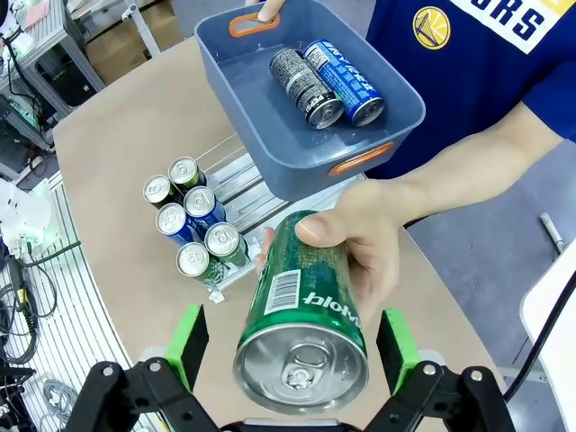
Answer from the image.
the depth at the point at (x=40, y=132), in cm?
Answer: The depth is 157.2cm.
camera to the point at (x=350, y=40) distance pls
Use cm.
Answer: Around 37.9cm.
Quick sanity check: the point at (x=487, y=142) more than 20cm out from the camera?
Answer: yes
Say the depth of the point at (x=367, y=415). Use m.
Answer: About 0.506m.
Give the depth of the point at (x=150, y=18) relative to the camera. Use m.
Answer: About 1.577m.
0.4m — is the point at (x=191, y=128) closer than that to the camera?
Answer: no
